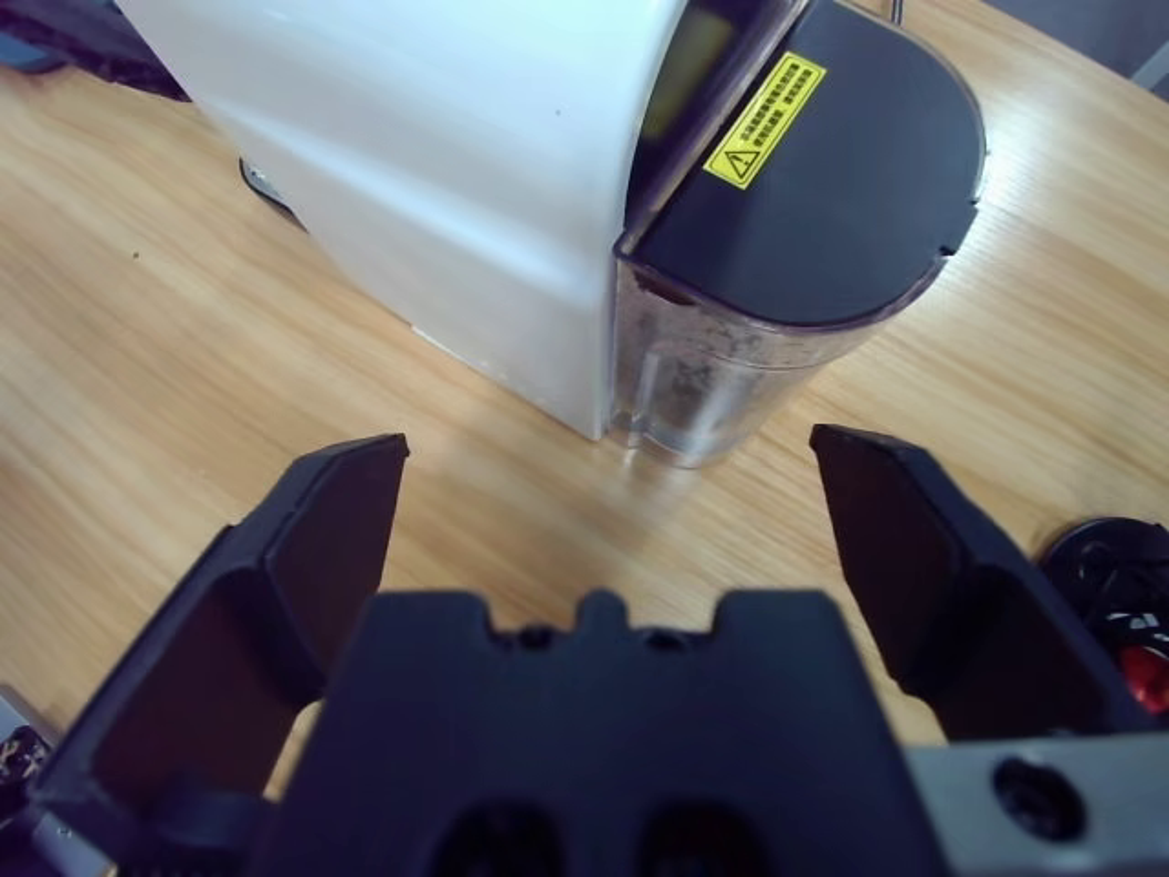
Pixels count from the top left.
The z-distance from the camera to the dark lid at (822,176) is 13.6 centimeters.
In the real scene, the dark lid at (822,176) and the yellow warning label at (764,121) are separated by 2.1 centimeters, point to point.
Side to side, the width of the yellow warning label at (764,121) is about 1.2 centimeters.
